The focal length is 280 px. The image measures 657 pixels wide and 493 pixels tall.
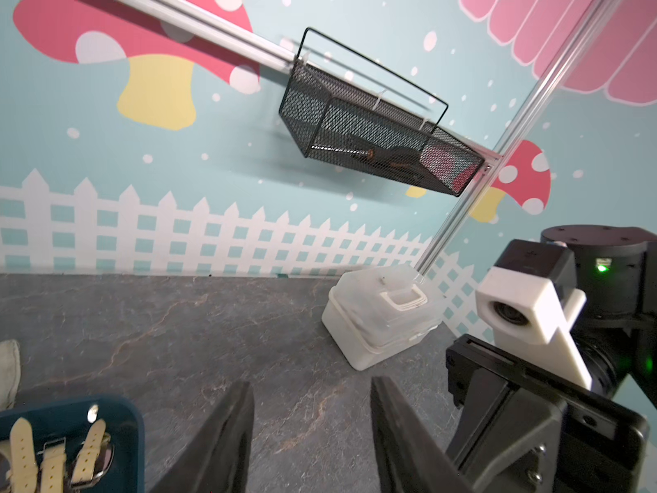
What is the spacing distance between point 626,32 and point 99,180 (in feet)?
3.67

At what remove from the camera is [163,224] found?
0.51 m

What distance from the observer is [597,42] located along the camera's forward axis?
2.270ft

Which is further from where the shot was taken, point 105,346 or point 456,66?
point 456,66

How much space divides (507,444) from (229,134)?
50.7 centimetres

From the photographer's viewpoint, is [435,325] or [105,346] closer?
[105,346]

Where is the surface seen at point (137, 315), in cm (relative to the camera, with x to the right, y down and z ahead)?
(-32.1, 10.8, 44.0)

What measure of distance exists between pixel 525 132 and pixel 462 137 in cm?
20.3

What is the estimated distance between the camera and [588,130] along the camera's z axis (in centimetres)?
70.0

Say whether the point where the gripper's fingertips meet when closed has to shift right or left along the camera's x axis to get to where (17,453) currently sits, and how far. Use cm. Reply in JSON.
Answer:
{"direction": "left", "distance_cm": 26.0}

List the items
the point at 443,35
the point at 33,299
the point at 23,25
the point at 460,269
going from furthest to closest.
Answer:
the point at 460,269 > the point at 443,35 > the point at 33,299 > the point at 23,25

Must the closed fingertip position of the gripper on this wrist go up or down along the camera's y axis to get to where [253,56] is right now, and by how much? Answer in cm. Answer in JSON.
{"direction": "up", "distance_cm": 31.7}

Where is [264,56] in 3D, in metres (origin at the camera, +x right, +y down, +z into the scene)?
(-0.100, -0.274, 0.409)

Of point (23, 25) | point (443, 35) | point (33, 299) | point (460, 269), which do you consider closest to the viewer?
point (23, 25)

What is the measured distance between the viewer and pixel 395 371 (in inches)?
23.98

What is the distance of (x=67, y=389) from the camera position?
12.91 inches

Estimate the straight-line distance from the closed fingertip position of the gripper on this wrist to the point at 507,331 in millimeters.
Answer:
136

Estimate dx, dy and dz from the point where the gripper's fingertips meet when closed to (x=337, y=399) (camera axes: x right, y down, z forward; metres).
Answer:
(0.020, 0.202, 0.394)

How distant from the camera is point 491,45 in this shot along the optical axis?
625mm

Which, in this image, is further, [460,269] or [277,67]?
[460,269]

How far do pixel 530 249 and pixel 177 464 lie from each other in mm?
193

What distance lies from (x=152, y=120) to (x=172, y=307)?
0.981 feet

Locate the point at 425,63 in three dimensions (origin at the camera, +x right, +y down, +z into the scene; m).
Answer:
(0.197, -0.353, 0.573)

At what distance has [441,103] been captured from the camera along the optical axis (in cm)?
63.9

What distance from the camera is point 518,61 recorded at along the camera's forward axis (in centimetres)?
68.7

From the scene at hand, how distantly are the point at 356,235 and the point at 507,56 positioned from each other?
0.53 m

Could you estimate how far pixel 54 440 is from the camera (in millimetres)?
280
